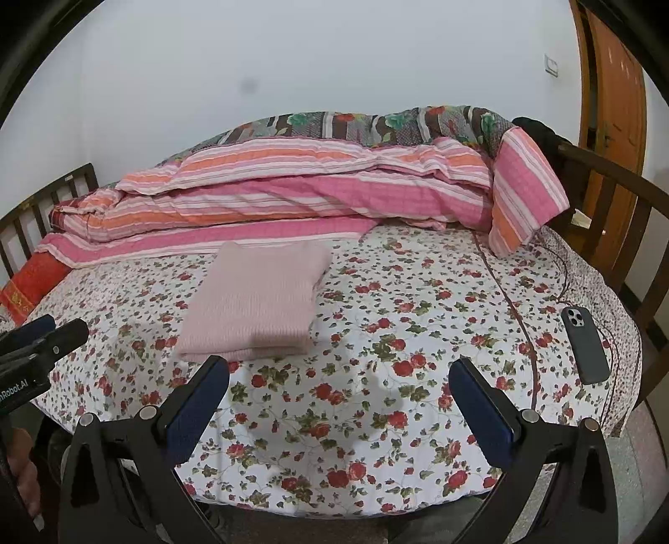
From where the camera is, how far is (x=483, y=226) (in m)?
0.583

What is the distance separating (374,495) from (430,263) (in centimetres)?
41.1

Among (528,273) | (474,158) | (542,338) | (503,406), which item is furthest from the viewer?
(474,158)

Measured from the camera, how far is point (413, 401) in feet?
0.833

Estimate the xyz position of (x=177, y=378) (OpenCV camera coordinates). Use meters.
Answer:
(-0.212, 0.123, 0.272)

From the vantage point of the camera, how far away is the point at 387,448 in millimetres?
227

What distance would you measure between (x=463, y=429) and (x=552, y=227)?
0.621 meters

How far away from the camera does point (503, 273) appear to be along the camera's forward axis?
1.478ft

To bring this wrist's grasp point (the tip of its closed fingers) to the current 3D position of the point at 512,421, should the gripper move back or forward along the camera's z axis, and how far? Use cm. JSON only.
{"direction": "back", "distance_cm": 6.9}

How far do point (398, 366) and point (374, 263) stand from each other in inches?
9.51

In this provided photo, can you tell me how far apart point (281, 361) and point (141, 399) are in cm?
21.2

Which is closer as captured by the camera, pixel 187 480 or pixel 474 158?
pixel 187 480

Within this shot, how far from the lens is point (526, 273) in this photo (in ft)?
1.443

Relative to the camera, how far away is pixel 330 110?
644 millimetres

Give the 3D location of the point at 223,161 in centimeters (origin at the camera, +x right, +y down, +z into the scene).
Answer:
(-29.2, -31.0, 55.0)

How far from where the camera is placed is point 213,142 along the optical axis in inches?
24.00

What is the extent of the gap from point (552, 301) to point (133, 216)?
3.464 feet

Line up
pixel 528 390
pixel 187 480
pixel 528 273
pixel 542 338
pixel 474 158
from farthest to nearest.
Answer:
pixel 474 158
pixel 528 273
pixel 542 338
pixel 528 390
pixel 187 480

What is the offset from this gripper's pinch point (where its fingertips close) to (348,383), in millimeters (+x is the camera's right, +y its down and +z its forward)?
(9, 74, 145)

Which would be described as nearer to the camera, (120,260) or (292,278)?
(292,278)

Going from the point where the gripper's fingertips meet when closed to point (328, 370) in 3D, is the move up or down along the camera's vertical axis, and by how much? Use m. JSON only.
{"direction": "down", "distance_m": 0.062}

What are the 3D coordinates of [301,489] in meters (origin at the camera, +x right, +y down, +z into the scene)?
(-0.039, 0.210, 0.201)

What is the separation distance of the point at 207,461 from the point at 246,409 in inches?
3.30

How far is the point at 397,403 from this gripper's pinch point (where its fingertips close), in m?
0.168

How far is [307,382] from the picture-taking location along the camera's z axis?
0.276 meters

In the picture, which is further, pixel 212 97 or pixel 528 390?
pixel 212 97

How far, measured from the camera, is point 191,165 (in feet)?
1.812
